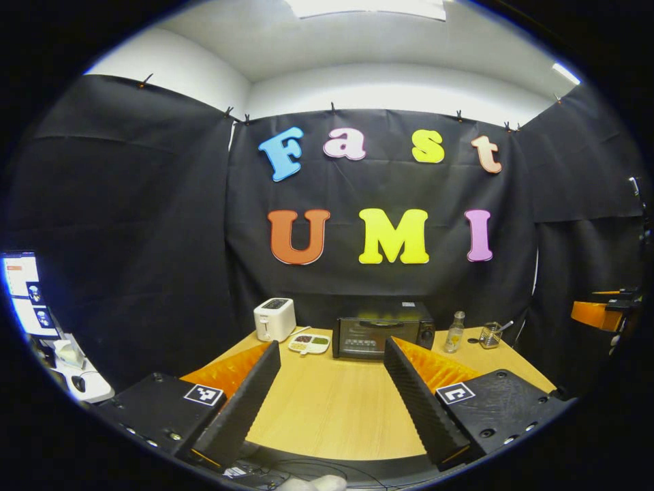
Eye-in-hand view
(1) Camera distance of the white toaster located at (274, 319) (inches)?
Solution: 30.3
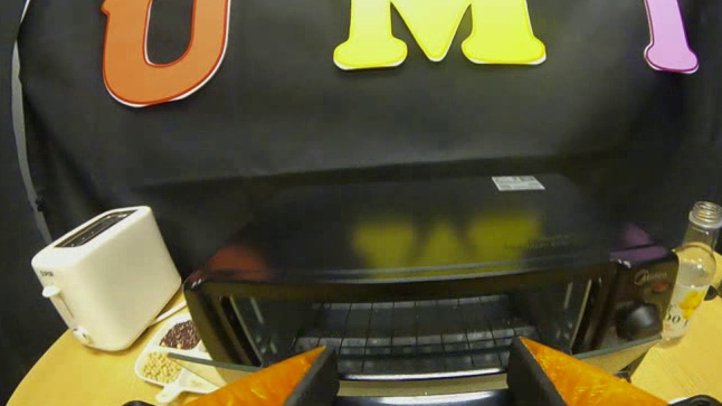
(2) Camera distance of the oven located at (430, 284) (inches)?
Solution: 6.9
